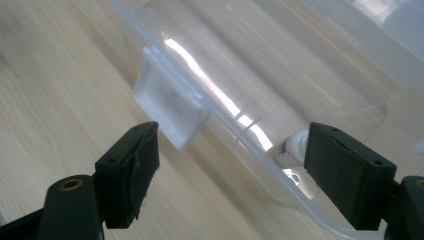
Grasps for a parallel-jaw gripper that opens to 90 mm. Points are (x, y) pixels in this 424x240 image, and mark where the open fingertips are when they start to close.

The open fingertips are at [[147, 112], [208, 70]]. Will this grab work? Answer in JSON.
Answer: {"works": true}

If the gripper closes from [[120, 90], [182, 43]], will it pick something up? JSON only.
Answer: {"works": true}

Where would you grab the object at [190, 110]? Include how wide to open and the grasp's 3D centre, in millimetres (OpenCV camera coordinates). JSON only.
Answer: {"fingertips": [[132, 67], [210, 135]], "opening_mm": 87, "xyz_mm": [-33, -16, 174]}

